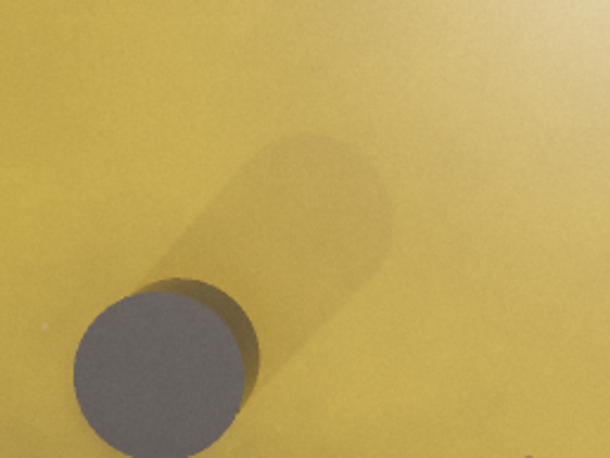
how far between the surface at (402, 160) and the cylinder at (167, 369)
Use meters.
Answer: 0.086 m.
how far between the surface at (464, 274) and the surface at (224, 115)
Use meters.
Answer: 0.082 m.
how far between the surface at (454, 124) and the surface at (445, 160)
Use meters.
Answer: 0.010 m.
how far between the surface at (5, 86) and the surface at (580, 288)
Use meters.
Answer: 0.174 m.
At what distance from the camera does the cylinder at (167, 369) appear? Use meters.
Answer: 0.294 m.
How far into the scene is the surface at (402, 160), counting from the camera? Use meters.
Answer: 0.302 m.
